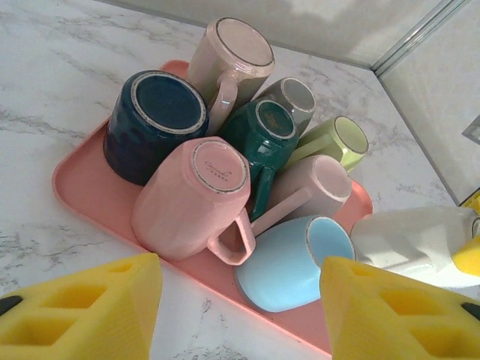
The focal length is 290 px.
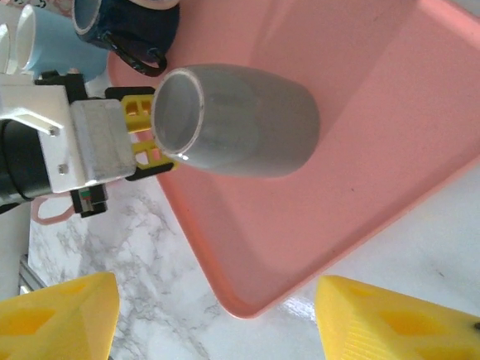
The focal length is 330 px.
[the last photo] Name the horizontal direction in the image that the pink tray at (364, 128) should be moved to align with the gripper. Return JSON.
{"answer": "left"}

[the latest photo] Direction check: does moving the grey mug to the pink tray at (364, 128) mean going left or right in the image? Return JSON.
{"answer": "right"}

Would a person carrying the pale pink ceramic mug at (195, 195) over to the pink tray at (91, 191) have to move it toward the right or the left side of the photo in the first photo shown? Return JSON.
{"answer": "left"}

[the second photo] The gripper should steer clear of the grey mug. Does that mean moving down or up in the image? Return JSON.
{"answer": "down"}

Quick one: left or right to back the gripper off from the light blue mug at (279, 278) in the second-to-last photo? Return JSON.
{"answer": "left"}

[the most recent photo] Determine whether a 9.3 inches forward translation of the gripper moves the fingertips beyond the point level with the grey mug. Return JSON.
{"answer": true}

